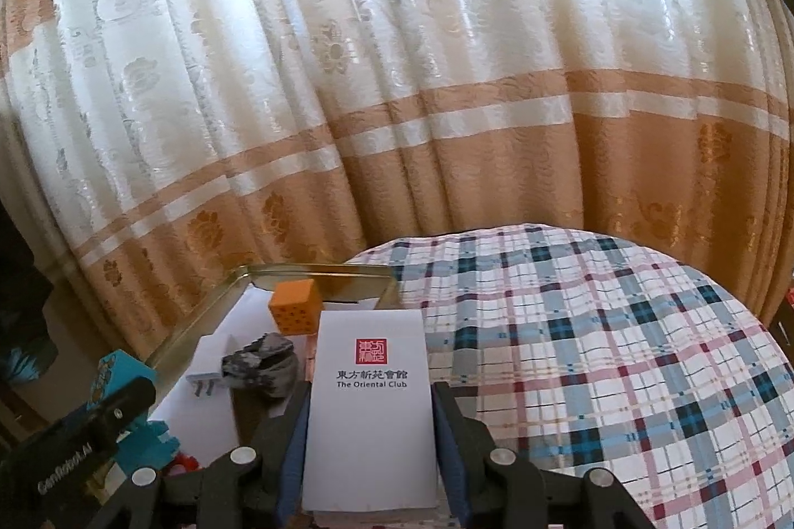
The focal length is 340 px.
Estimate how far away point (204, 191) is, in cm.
56.9
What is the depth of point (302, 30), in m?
0.342
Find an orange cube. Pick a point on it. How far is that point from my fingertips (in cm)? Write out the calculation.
Where the fingertips would meet: at (372, 396), depth ≈ 12.9 cm
Orange cube: at (296, 304), depth ≈ 30.4 cm
Ahead = object depth − fingertip depth = 30.4 − 12.9 = 17.5 cm
Right of the fingertips ≈ -6.7 cm
Down from the fingertips ≈ -3.5 cm
Straight-line distance = √(ahead² + right² + down²) = √(17.5² + (-6.7)² + (-3.5)²) = 19.1 cm
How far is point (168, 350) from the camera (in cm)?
29.2
